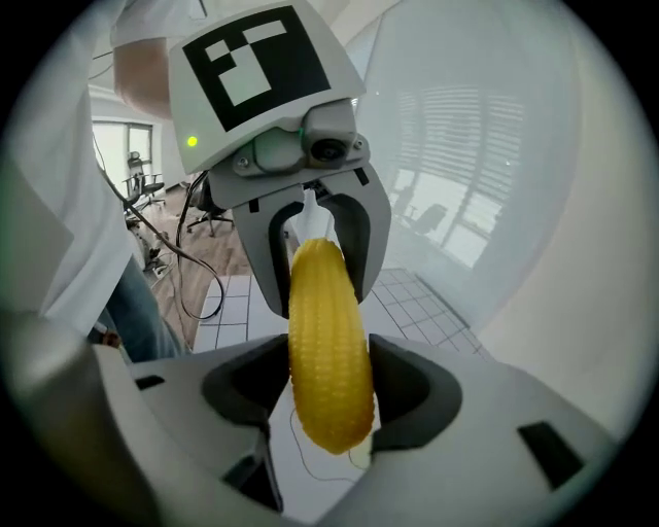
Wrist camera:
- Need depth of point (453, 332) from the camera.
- ~11.7 inches.
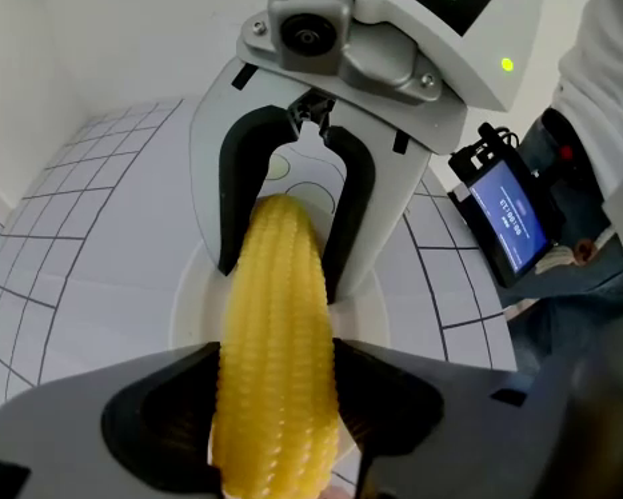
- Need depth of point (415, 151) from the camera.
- ~2.9 inches.
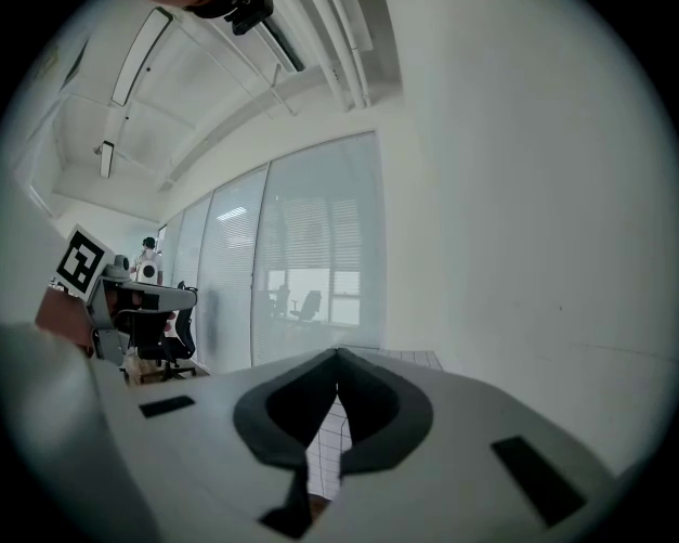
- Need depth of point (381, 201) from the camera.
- ~38.8 inches.
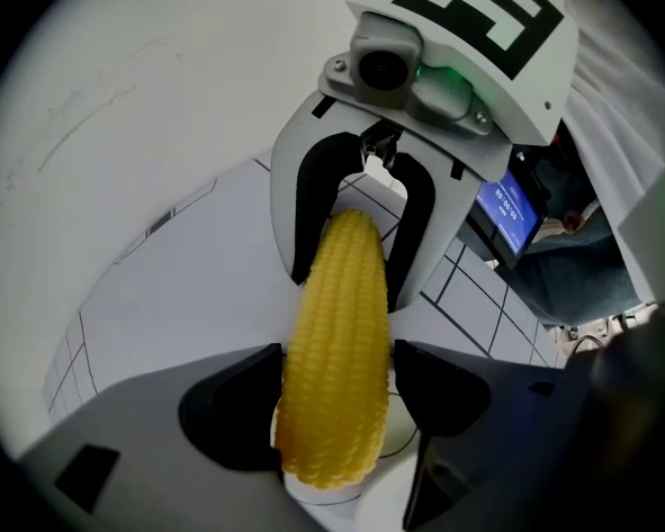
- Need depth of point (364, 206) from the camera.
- ~6.1 inches.
